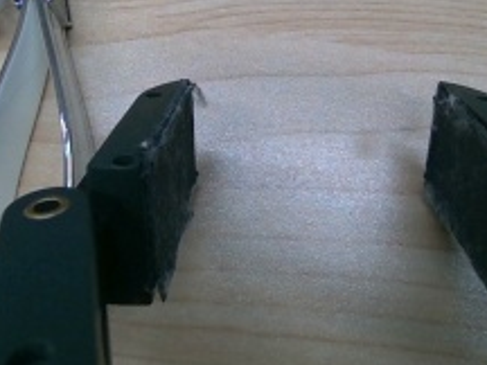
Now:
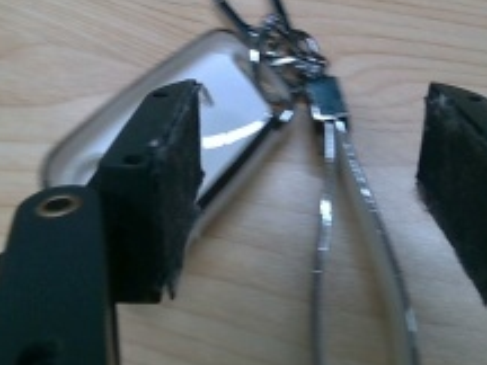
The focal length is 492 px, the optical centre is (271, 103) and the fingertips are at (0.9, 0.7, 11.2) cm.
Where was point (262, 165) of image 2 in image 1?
out of view
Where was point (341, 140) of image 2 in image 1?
[47, 15]
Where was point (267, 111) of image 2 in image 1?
out of view
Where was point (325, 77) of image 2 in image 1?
out of view
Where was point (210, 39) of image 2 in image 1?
out of view
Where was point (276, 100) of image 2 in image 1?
out of view
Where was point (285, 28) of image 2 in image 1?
out of view
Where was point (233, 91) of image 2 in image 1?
out of view
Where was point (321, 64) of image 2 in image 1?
out of view
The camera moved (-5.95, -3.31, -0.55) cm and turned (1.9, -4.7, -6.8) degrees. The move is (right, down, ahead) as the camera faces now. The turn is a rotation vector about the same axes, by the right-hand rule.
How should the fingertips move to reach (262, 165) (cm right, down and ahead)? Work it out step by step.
Match in image 1: out of view, so can't triangulate
Estimated depth: about 13.6 cm
Right of the camera = (x - centre x) * depth / focal length = (262 - 271) * 13.6 / 492 = -0.2 cm
Down from the camera = (y - centre y) * depth / focal length = (165 - 103) * 13.6 / 492 = 1.7 cm
From the fingertips = (right, down, depth) - fingertips = (-0.2, 1.7, 13.6) - (0.9, 0.7, 11.2) = (-1.1, 1.0, 2.4) cm
Is that point where the fingertips would close? no
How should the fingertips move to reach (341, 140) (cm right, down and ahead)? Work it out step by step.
Match in image 1: (47, 15)
Lens distortion: small
With the camera's turn undone = (47, 15) rotated by (-1.9, 4.7, 6.8) degrees = (106, 12)
Disparity in x = 106 - 341 = -235 px
Pixels from centre = 106 - 271 = -165 px
Depth = (focal length * move right - pixels from centre * move ahead) / disparity = (492 * (-5.95) - (-165) * (-0.55)) / (-235) = (-2927.4 - 90.75) / (-235) = -3018.15 / (-235) = 12.8 cm
Right of the camera = (x - centre x) * depth / focal length = (341 - 271) * 12.8 / 492 = 1.8 cm
Down from the camera = (y - centre y) * depth / focal length = (140 - 103) * 12.8 / 492 = 1.0 cm
From the fingertips = (right, down, depth) - fingertips = (1.8, 1.0, 12.8) - (0.9, 0.7, 11.2) = (0.9, 0.3, 1.6) cm
Is that point where the fingertips would close? maybe
